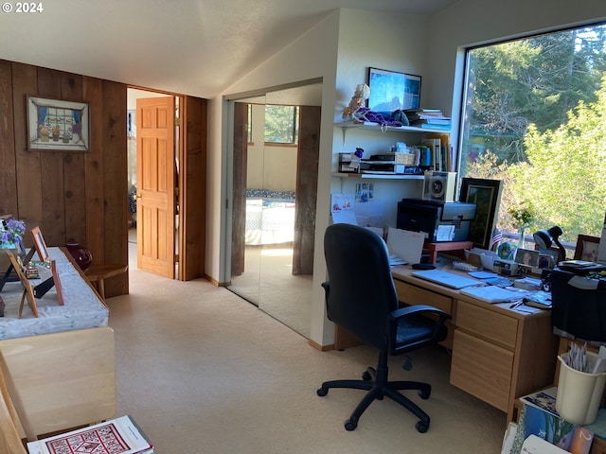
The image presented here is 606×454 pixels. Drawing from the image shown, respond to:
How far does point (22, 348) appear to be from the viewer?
1644mm

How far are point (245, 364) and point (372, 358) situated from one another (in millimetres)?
902

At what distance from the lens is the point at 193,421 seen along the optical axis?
2514mm

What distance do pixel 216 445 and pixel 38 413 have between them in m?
0.91

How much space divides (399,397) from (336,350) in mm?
911

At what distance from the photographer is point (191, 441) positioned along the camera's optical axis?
2.34 m

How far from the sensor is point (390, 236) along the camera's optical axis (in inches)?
132

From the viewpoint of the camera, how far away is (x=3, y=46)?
3258 mm

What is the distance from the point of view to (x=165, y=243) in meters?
5.17

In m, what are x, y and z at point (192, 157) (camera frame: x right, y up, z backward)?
(-1.14, 0.72, -4.91)

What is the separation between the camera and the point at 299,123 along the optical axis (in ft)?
12.9

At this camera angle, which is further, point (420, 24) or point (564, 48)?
point (420, 24)

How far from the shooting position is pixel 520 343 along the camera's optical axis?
2254mm

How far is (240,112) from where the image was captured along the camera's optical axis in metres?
4.64

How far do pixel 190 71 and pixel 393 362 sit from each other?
9.61ft

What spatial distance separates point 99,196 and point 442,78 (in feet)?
9.97

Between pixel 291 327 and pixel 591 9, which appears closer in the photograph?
pixel 591 9

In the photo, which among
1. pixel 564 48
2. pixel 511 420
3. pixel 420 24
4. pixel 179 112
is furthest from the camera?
pixel 179 112

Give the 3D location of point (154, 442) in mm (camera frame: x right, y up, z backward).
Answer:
(-727, -1057, -2326)

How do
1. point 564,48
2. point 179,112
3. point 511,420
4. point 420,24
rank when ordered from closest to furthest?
1. point 511,420
2. point 564,48
3. point 420,24
4. point 179,112

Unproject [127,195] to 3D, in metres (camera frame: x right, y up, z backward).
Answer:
(-1.64, 0.30, -4.41)

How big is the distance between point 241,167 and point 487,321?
300 centimetres
